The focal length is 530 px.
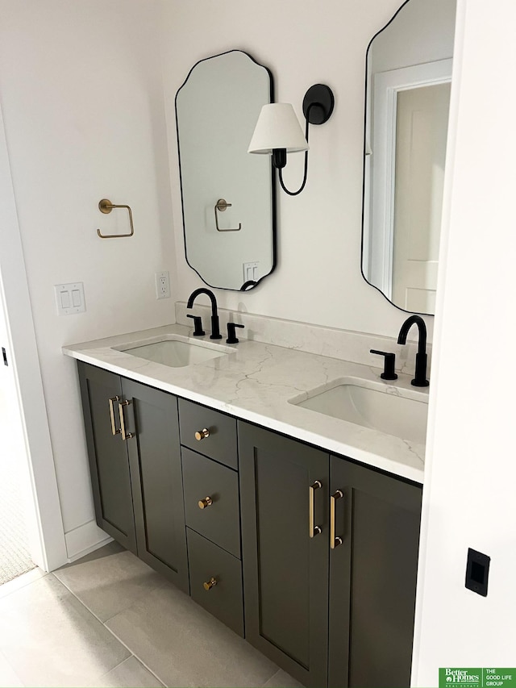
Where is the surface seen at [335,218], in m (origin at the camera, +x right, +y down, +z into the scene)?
(0.27, -0.43, 1.81)

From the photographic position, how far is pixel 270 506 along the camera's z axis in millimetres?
1456

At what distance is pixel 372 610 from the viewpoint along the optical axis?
1.27m

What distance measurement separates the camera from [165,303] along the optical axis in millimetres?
2471

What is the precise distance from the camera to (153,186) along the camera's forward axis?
2.33 metres

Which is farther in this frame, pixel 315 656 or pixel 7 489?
pixel 7 489

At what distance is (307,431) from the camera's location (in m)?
1.27

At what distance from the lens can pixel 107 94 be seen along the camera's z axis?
212 cm

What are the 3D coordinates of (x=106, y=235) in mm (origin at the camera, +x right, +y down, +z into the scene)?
(-636, -452, 2199)

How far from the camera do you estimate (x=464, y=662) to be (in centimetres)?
90

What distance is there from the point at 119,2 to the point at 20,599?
93.9 inches

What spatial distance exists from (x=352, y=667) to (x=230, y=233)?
156 cm

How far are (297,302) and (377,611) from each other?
1100 millimetres

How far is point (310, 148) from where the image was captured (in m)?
1.82

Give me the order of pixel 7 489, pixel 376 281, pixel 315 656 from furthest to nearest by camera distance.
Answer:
pixel 7 489 > pixel 376 281 > pixel 315 656

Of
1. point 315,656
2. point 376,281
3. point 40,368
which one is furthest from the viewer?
point 40,368

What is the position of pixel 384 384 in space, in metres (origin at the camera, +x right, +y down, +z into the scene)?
(0.39, 0.12, 1.61)

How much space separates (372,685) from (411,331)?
99 centimetres

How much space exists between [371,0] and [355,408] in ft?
4.05

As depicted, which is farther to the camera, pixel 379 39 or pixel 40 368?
pixel 40 368

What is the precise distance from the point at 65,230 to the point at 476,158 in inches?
68.2

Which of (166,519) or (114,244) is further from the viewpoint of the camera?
(114,244)

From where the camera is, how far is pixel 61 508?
87.2 inches
